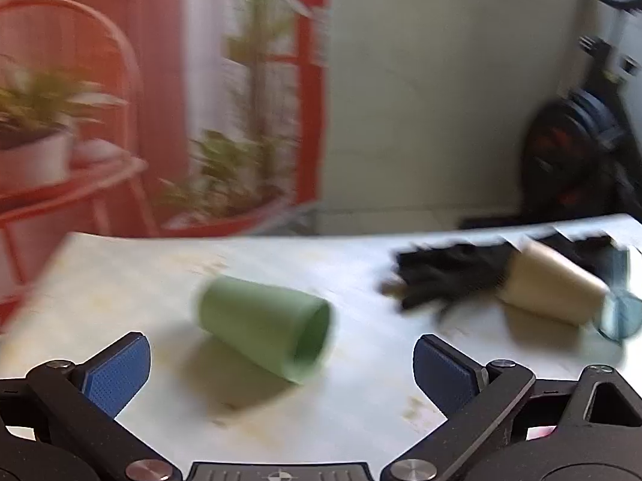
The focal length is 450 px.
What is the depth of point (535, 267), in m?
0.394
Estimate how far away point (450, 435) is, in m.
0.069
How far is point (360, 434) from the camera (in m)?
0.315
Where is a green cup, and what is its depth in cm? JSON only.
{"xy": [268, 328], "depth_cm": 33.5}
